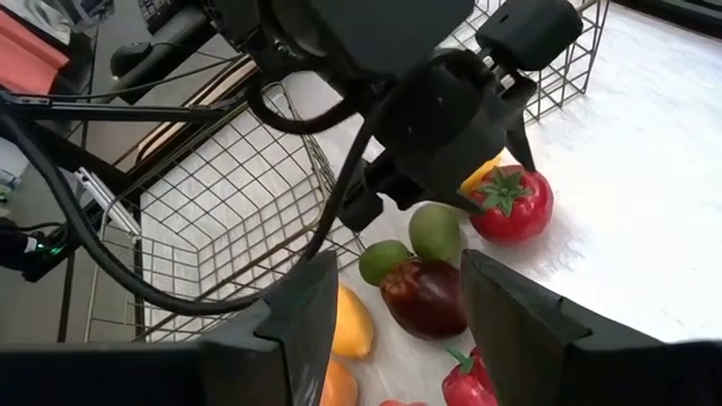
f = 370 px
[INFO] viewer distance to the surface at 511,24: 8.4 in
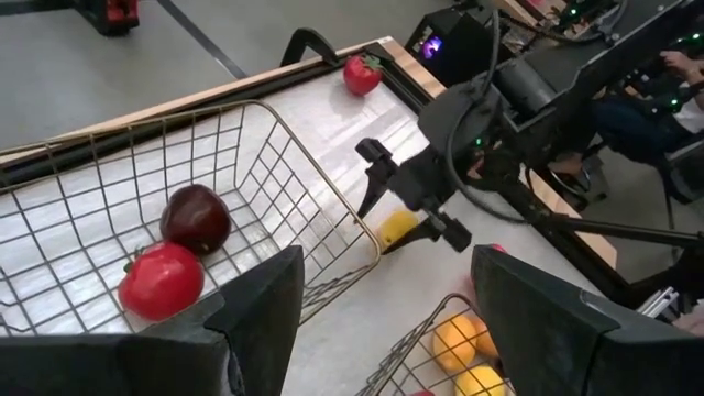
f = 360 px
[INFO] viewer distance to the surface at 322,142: 23.2 in
